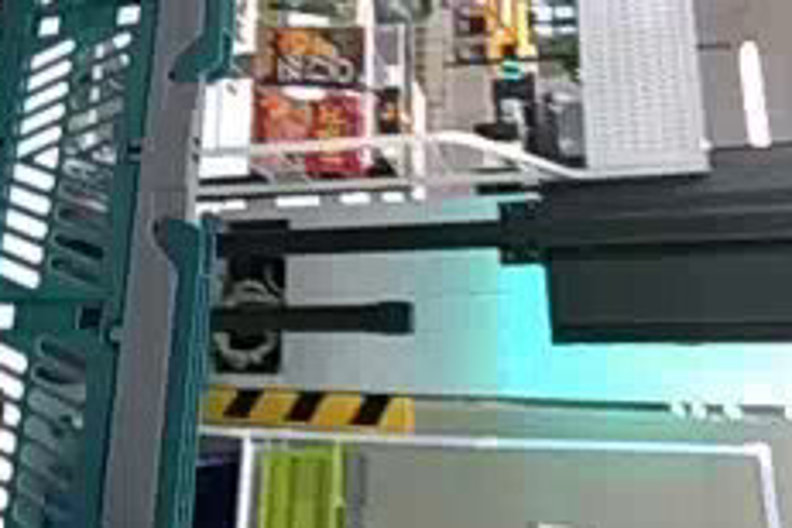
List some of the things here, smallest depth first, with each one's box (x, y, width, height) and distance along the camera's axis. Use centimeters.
- red snack bag: [254, 86, 61, 58]; 146.4 cm
- red snack bag: [305, 93, 62, 85]; 149.4 cm

